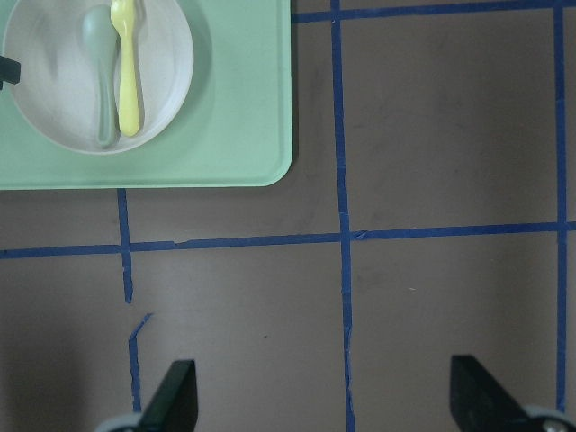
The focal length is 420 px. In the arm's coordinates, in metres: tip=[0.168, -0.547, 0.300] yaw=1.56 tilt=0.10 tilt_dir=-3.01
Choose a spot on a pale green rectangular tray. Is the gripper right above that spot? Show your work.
Pale green rectangular tray: at (229, 137)
Going straight down, the gripper lands at: (307, 266)
Error right in the image ≈ -0.082 m
Error up in the image ≈ 0.144 m
Image right, in the arm's axes = (cos(yaw), sin(yaw)) = (cos(1.56), sin(1.56)) = (0.011, 1.000)
Image up, in the arm's axes = (-sin(yaw), cos(yaw)) = (-1.000, 0.011)
Move = error right × image right + error up × image up = -0.082 × (0.011, 1.000) + 0.144 × (-1.000, 0.011) = (-0.145, -0.080) m
Target = tip + move = (0.168, -0.547) + (-0.145, -0.080) = (0.023, -0.627) m
Distance to move = √((-0.145)² + (-0.080)²) = 0.166 m
Lined up (within 0.02 m)? 0.166 ≥ 0.02, so no
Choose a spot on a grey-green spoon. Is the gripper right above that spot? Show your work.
Grey-green spoon: at (99, 31)
Going straight down, the gripper lands at: (307, 266)
Error right in the image ≈ -0.210 m
Error up in the image ≈ 0.254 m
Image right, in the arm's axes = (cos(yaw), sin(yaw)) = (cos(1.56), sin(1.56)) = (0.011, 1.000)
Image up, in the arm's axes = (-sin(yaw), cos(yaw)) = (-1.000, 0.011)
Move = error right × image right + error up × image up = -0.210 × (0.011, 1.000) + 0.254 × (-1.000, 0.011) = (-0.256, -0.207) m
Target = tip + move = (0.168, -0.547) + (-0.256, -0.207) = (-0.088, -0.754) m
Distance to move = √((-0.256)² + (-0.207)²) = 0.329 m
Lined up (within 0.02 m)? 0.329 ≥ 0.02, so no
